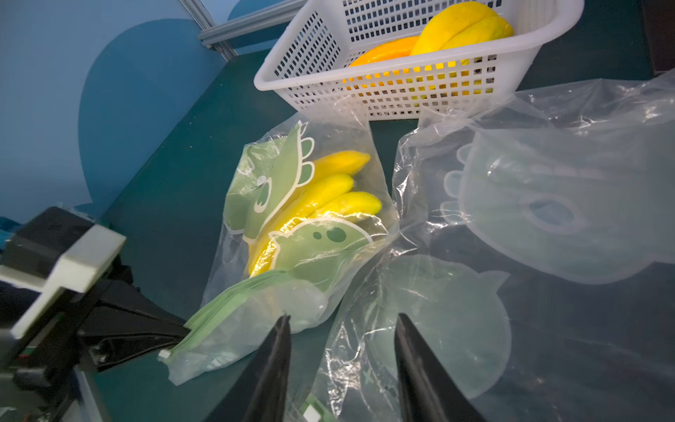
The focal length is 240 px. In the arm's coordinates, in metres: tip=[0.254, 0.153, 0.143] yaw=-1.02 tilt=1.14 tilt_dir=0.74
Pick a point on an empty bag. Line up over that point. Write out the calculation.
Empty bag: pixel (547, 204)
Going straight down, the gripper lands at: (399, 365)
Gap right in the picture ≈ 0.150 m
Gap up in the picture ≈ 0.110 m
Picture right, in the arm's axes = (cos(yaw), sin(yaw)) = (cos(-1.02), sin(-1.02)) = (0.523, -0.852)
Picture up, in the arm's axes = (-sin(yaw), cos(yaw)) = (0.852, 0.523)
Move = gap right · picture right + gap up · picture up = 0.150 · (0.523, -0.852) + 0.110 · (0.852, 0.523) = (0.172, -0.070) m
New position = tip + move = (0.254, 0.153) + (0.172, -0.070) = (0.426, 0.083) m
Length of the move = √(0.172² + (-0.070)²) = 0.186 m
Lined up to begin with (within 0.02 m)? 0.186 ≥ 0.02, so no
